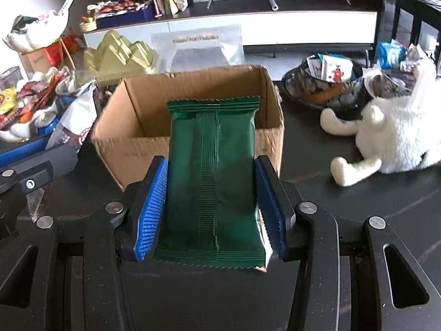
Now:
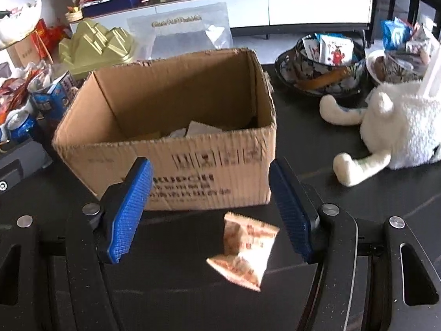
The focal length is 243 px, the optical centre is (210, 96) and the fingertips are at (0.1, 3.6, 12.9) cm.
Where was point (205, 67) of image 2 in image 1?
[224, 80]
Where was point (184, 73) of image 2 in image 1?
[206, 84]
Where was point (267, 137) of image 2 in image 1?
[276, 136]
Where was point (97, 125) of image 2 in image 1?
[126, 126]
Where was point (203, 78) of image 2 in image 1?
[222, 88]
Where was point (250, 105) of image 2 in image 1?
[261, 114]
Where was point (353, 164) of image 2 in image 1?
[347, 166]
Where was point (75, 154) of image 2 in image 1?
[112, 148]
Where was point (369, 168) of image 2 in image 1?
[362, 170]
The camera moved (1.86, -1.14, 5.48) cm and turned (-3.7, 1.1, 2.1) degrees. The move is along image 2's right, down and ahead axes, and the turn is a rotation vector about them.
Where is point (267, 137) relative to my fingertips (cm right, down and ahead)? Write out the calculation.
Match in image 1: (276, 136)
Lens distortion: small
Corrected for the turn = (276, 136) rotated by (3.7, -1.1, -2.1) degrees = (272, 118)
Shift in y = 118 - 137 = -19 px
Pixels from centre = 118 - 96 = 22 px
Depth = (focal length * move down - pixels from centre * move ahead) / shift = (243 * (-1.14) - 22 * 5.48) / (-19) = (-277.02 - 120.56) / (-19) = -397.58 / (-19) = 20.9 cm
Right of the camera: about 5.0 cm
Down from the camera: about 3.7 cm
From the fingertips = (right, down, depth) - fingertips = (5.0, 3.7, 20.9) - (0.1, 3.6, 12.9) = (4.9, 0.1, 8.0) cm
Between the fingers? no
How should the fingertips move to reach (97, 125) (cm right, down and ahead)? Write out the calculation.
Match in image 1: (126, 126)
Lens distortion: too large to triangulate
Estimated depth: about 31.9 cm
Right of the camera: about -16.3 cm
Down from the camera: about 4.3 cm
From the fingertips = (right, down, depth) - fingertips = (-16.3, 4.3, 31.9) - (0.1, 3.6, 12.9) = (-16.4, 0.7, 19.0) cm
Between the fingers? no
